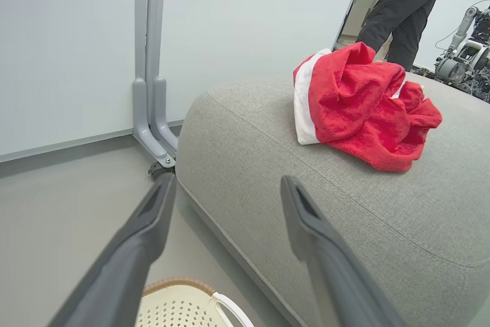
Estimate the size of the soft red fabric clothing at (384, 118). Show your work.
Actual size ≈ 17.8 cm
Endpoints: (312, 75), (424, 142)
Apparent size = sqrt((424 - 312)^2 + (142 - 75)^2) = 131 px
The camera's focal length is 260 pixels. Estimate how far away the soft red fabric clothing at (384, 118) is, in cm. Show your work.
Depth = focal length * actual size / apparent size = 260 * 17.8 / 131 = 35.3 cm
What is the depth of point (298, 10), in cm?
98.5
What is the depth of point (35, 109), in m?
0.610
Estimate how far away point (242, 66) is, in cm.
97.1
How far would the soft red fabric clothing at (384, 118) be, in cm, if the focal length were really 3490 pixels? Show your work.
Depth = focal length * actual size / apparent size = 3490 * 17.8 / 131 = 474.2 cm
